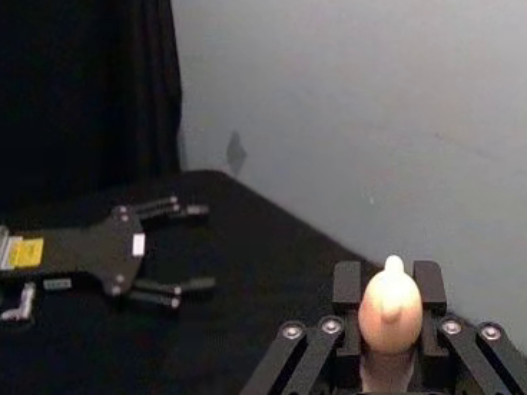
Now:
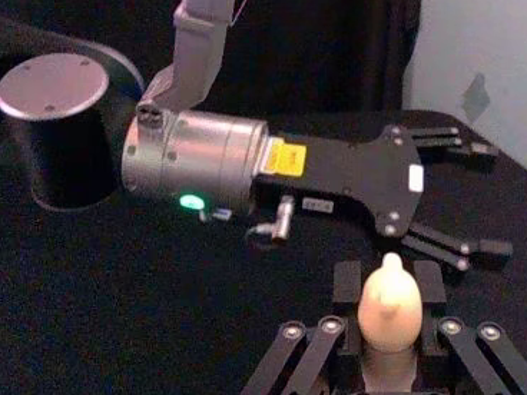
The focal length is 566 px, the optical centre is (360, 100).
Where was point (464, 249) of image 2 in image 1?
[177, 291]
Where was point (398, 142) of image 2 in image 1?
[125, 218]
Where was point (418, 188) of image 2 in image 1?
[140, 252]
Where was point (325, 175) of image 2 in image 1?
[61, 258]
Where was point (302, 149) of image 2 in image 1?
[40, 241]
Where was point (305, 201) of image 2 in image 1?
[45, 283]
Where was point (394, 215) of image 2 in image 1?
[120, 278]
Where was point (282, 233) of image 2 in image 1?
[25, 314]
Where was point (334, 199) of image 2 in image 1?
[70, 276]
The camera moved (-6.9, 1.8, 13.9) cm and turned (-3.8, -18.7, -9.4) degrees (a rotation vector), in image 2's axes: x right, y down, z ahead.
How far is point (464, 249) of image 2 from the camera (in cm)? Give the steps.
Match in image 1: (177, 291)
Lens distortion: small
Without the rotation = (177, 291) rotated by (3.8, 18.7, 9.4) degrees = (345, 225)
Shift in x = 345 - 464 = -119 px
Pixels from centre = 345 - 360 = -15 px
Depth = (focal length * move right - pixels from centre * move ahead) / shift = (566 * (-6.9) - (-15) * 13.9) / (-119) = (-3905.4 - (-208.5)) / (-119) = -3696.9 / (-119) = 31.1 cm
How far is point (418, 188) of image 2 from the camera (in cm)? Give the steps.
Match in image 1: (140, 252)
Lens distortion: small
Without the rotation = (140, 252) rotated by (3.8, 18.7, 9.4) degrees = (319, 183)
Shift in x = 319 - 418 = -99 px
Pixels from centre = 319 - 360 = -41 px
Depth = (focal length * move right - pixels from centre * move ahead) / shift = (566 * (-6.9) - (-41) * 13.9) / (-99) = (-3905.4 - (-569.9)) / (-99) = -3335.5 / (-99) = 33.7 cm
